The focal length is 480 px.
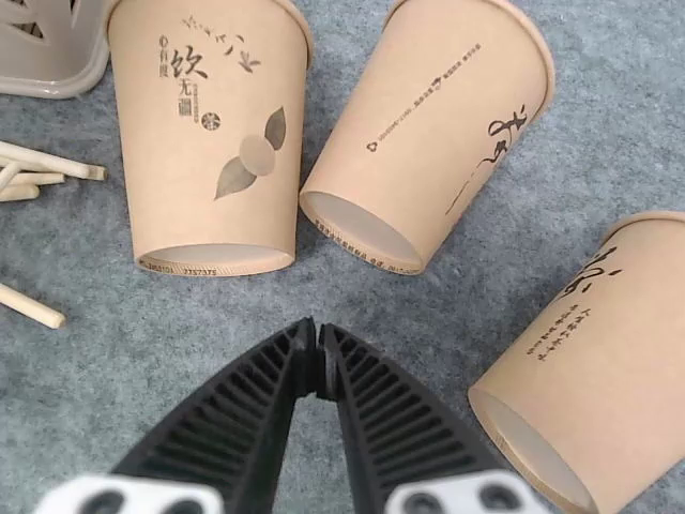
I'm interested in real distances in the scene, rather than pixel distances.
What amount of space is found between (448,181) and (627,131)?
13.8 cm

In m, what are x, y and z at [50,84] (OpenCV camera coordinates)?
(-0.117, -0.069, 0.200)

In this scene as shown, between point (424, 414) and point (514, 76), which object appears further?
point (514, 76)

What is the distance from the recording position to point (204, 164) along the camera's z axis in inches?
5.61

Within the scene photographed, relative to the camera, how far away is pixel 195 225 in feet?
0.456

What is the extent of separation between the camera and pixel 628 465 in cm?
13.3

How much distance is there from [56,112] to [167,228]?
106 mm

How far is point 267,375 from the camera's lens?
112 mm

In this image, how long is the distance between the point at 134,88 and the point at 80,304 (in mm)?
80

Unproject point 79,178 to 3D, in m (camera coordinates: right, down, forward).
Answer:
(-0.102, -0.029, 0.193)

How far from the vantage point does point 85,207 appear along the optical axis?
190 millimetres

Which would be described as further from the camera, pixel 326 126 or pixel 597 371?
pixel 326 126

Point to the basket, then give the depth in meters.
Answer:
(51, 56), 0.189 meters

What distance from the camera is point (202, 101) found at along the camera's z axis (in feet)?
0.476

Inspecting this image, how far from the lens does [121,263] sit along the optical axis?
7.23 inches

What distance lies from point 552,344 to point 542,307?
5.2cm

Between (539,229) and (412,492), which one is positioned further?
(539,229)

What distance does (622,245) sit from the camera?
0.543 ft
